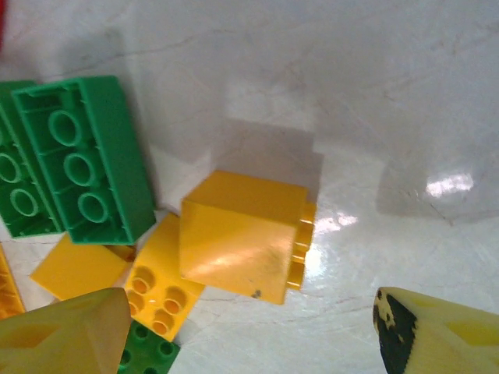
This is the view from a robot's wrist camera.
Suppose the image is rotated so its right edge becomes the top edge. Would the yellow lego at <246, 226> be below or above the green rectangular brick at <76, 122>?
above

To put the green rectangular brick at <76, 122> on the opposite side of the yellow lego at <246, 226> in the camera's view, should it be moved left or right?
right

